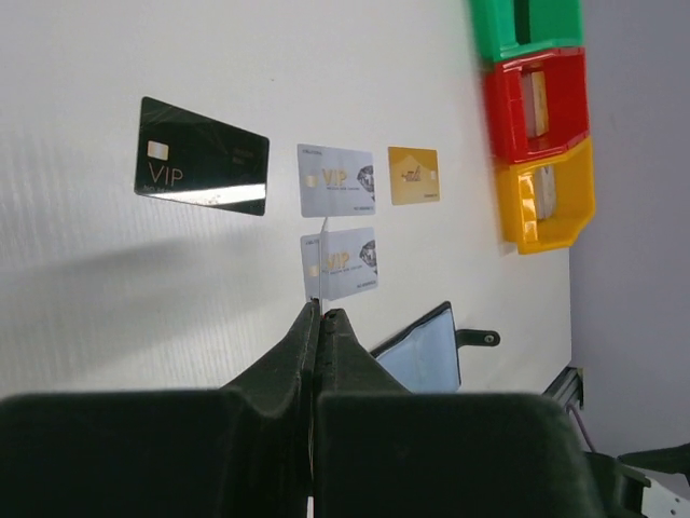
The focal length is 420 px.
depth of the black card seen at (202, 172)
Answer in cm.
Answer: Approximately 25.2 cm
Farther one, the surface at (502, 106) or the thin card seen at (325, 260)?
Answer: The surface at (502, 106)
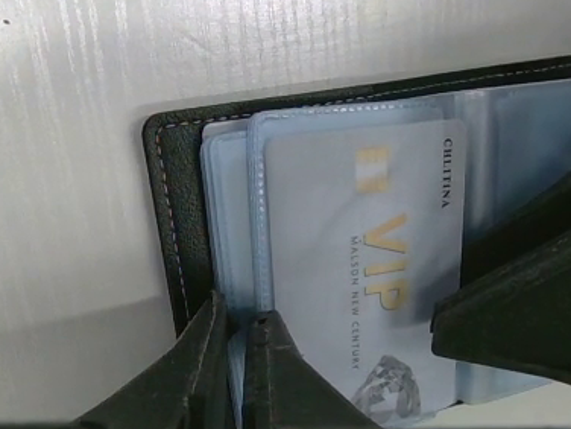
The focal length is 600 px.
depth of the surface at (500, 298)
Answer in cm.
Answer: Approximately 14.1 cm
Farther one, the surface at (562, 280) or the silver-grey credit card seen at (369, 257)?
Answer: The silver-grey credit card seen at (369, 257)
